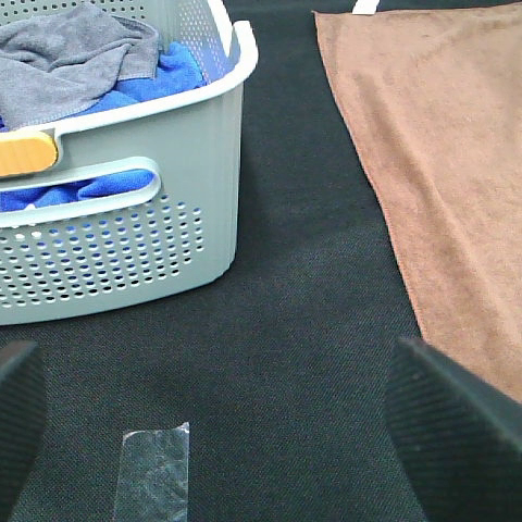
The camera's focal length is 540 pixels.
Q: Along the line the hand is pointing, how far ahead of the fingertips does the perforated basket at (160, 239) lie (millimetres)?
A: 240mm ahead.
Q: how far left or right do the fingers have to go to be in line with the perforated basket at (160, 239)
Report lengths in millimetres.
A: Close to 34mm left.
